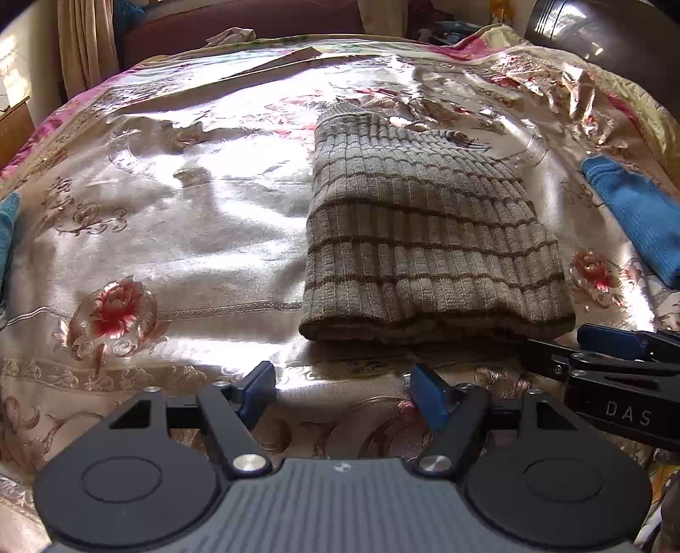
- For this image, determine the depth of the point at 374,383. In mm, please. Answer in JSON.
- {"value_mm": 154}
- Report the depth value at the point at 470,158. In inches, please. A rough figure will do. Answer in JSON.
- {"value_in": 10}
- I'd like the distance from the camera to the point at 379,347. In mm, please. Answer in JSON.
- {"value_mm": 183}
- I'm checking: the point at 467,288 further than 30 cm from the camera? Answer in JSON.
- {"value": false}
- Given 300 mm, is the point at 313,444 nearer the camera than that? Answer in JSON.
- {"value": true}
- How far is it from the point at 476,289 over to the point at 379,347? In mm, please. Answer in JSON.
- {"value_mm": 67}
